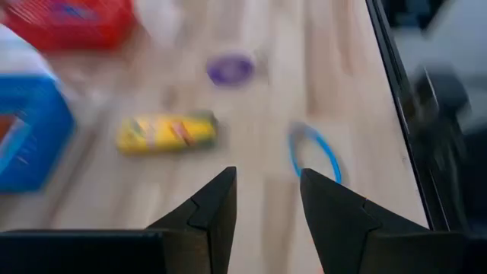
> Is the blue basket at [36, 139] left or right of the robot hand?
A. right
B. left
B
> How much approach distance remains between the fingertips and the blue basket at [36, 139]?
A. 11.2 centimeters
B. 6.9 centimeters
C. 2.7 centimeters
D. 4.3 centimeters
A
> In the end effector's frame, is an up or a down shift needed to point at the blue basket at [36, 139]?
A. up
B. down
B
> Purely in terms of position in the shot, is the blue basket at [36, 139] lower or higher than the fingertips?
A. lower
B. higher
B
